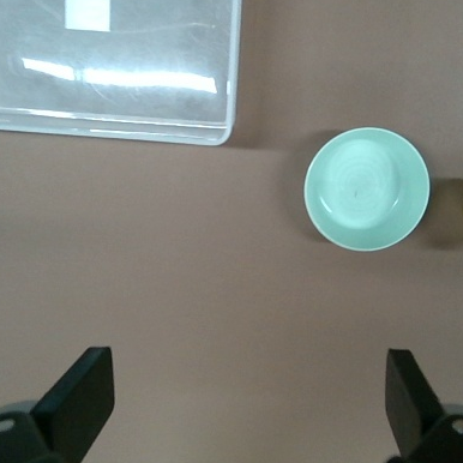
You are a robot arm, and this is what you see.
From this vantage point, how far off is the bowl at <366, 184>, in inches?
19.2
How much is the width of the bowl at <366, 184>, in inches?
4.7
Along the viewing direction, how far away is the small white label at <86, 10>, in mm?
463
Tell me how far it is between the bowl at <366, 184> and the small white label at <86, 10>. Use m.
0.334
